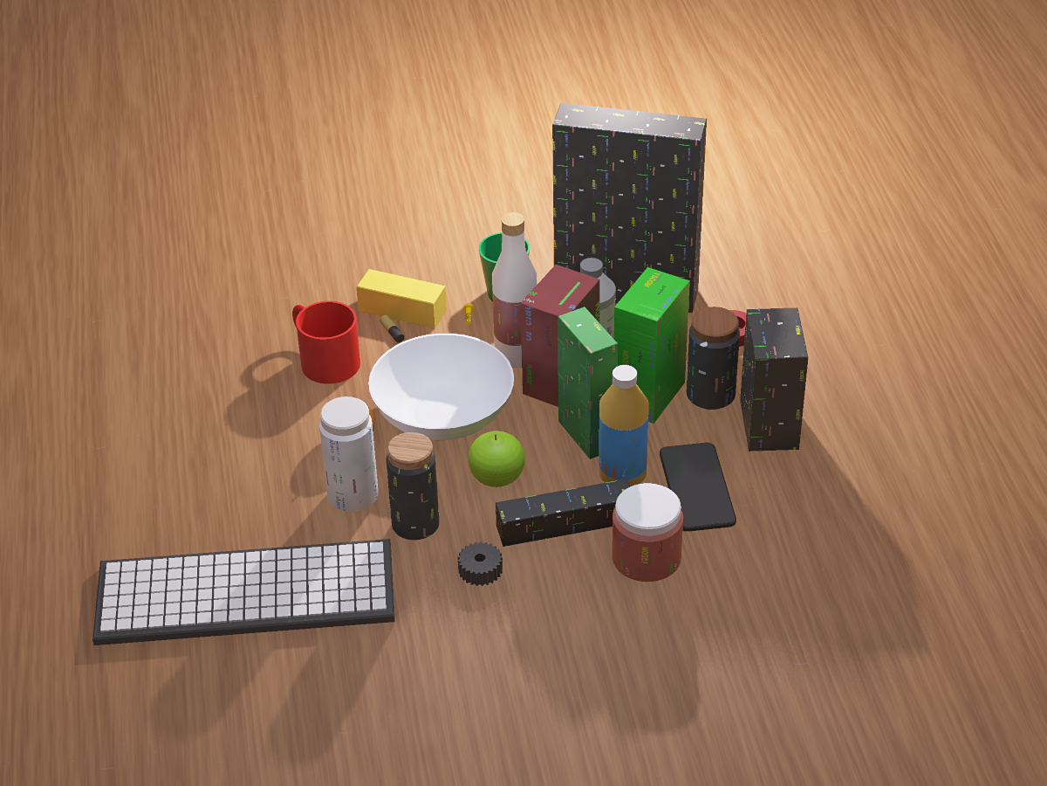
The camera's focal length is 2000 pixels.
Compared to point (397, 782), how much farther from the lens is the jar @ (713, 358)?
0.39 metres
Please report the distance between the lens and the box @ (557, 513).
2.47 metres
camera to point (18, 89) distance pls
3.29 metres
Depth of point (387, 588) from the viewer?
2.42 metres
